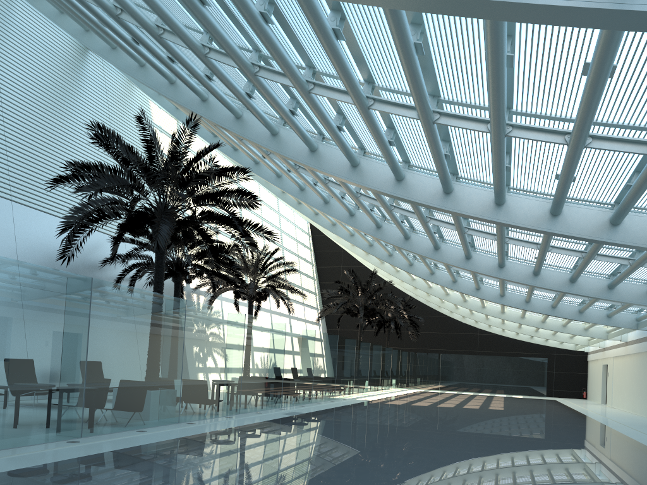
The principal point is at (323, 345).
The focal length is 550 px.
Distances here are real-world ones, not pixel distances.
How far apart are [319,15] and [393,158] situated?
399 cm

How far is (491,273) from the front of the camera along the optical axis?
51.6 ft

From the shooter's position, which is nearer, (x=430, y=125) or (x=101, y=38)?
(x=430, y=125)

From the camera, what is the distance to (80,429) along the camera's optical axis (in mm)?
8990

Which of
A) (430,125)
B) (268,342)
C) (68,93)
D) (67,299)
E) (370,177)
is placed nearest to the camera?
(430,125)

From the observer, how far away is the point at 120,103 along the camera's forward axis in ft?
72.8

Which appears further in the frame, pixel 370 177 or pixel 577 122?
pixel 370 177

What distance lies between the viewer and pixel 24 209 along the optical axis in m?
16.4

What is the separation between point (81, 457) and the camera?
299 inches

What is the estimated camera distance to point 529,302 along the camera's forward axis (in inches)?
830

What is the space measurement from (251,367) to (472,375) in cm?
2658

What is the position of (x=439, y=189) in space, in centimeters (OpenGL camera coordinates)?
(215, 289, -1022)

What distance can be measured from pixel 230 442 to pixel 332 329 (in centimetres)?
3368

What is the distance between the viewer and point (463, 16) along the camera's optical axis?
169 inches

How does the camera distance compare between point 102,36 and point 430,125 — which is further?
point 102,36

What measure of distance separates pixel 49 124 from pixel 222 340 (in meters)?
10.7

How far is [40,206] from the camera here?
17.0 m

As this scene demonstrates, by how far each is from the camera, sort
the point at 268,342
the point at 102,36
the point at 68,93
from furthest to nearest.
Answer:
the point at 68,93
the point at 268,342
the point at 102,36

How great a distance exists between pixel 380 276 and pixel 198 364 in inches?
1228

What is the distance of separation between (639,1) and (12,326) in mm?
7853

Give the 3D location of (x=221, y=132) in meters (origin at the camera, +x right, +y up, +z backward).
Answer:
(-2.94, 6.12, -15.89)

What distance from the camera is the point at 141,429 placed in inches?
414

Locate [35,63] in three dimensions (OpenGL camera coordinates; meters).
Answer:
(-9.37, 9.17, -17.94)
